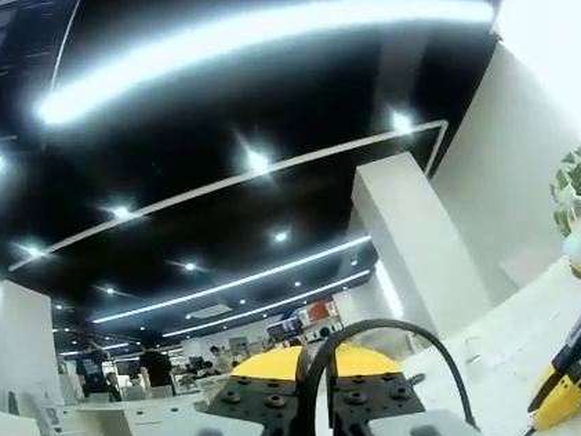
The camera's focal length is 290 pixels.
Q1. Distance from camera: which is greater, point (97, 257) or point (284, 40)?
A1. Point (97, 257)

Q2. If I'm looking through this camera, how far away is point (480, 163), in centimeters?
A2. 287 cm

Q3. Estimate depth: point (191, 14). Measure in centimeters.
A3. 158 cm

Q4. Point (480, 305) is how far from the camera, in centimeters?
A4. 225 cm

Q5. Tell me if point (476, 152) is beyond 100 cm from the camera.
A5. Yes

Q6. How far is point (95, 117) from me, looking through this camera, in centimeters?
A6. 195 cm

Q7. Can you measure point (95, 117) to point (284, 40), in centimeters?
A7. 169 cm

